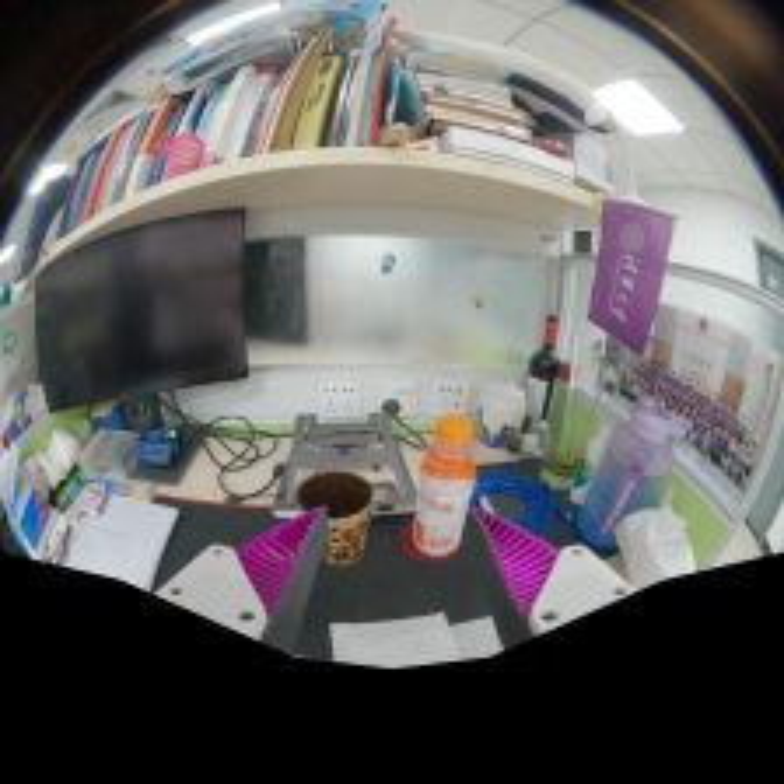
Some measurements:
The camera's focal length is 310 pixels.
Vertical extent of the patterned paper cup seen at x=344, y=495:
0.104 m.
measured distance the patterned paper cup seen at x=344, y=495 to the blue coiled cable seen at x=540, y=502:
0.326 m.
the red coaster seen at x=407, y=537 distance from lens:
0.396 m.
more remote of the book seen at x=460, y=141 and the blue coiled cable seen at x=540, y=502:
The blue coiled cable.
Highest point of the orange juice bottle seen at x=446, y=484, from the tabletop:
0.193 m.
